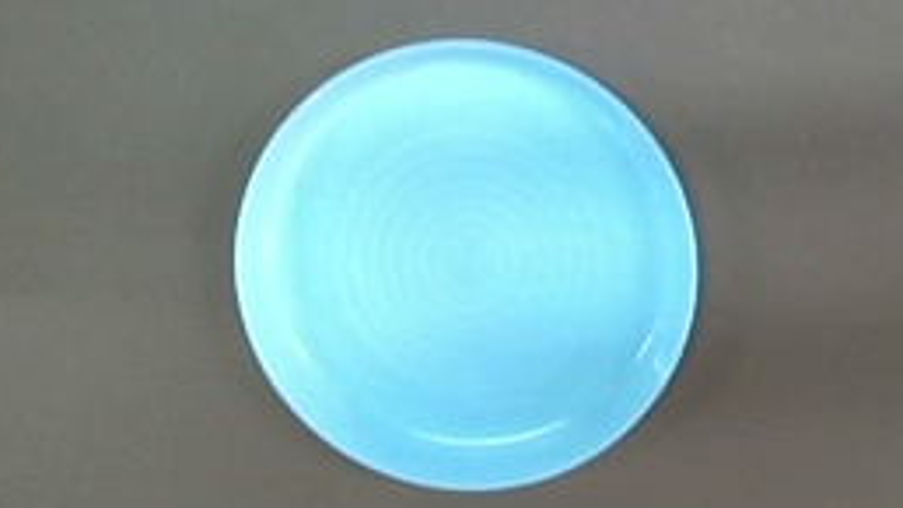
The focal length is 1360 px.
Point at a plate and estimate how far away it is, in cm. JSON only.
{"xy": [463, 243], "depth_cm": 55.6}
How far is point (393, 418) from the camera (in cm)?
57.1
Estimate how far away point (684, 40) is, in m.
0.537
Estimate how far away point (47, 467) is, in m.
0.585
